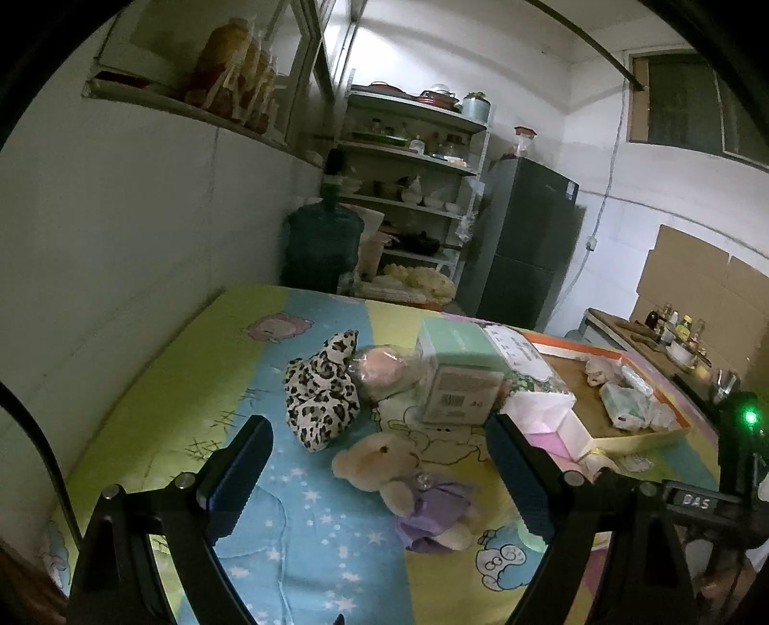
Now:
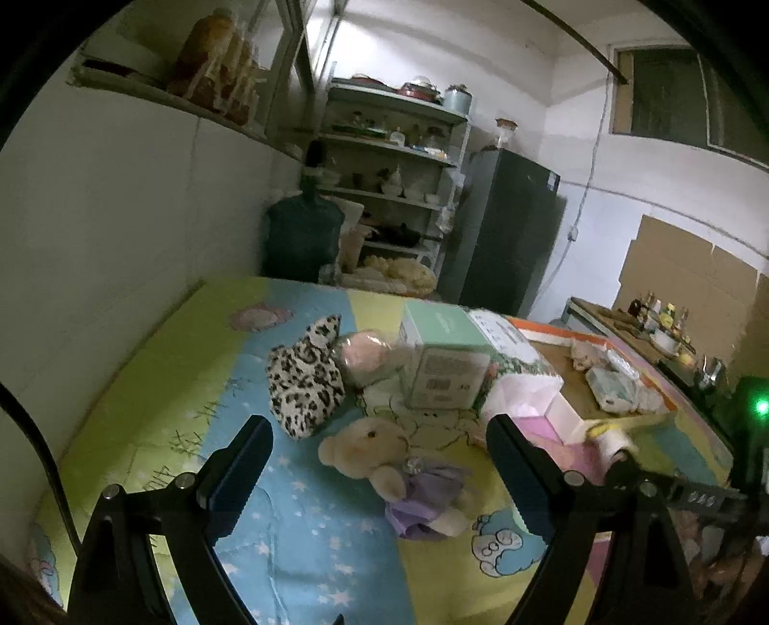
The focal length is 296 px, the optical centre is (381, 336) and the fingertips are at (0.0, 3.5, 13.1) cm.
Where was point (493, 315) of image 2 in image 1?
[509, 331]
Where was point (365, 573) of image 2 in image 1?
[371, 582]
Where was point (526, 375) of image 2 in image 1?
[539, 393]
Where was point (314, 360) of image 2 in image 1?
[331, 375]
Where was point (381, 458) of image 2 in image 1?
[392, 473]
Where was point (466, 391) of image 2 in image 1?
[479, 407]
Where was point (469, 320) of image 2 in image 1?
[484, 336]
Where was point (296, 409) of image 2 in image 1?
[311, 422]
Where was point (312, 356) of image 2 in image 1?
[329, 370]
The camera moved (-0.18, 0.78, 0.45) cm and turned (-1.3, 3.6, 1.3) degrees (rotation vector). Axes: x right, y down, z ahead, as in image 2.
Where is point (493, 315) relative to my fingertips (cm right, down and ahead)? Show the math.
In image 1: (509, 331)
Lens distortion: small
With the camera's turn undone = (509, 331) rotated by (1.3, -3.6, -1.3) degrees = (487, 322)
Disparity in y = 322 - 315 = 7 px, too small to triangulate
Depth by eye ≈ 33.8 cm
Right of the camera ≈ 13.5 cm
Down from the camera ≈ -2.5 cm
From the fingertips = (right, down, depth) - fingertips = (13.5, -2.5, 33.8) - (0.0, 3.5, 13.1) = (13.5, -6.0, 20.7) cm
Would the fingertips close on that exact spot? no
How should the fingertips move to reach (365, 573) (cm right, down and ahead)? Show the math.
In image 1: (371, 582)
Lens distortion: too large to triangulate
Depth by eye ≈ 12.4 cm
Right of the camera ≈ -0.9 cm
Down from the camera ≈ 13.1 cm
From the fingertips = (right, down, depth) - fingertips = (-0.9, 13.1, 12.4) - (0.0, 3.5, 13.1) = (-0.9, 9.6, -0.7) cm
Would the fingertips close on that exact spot? no
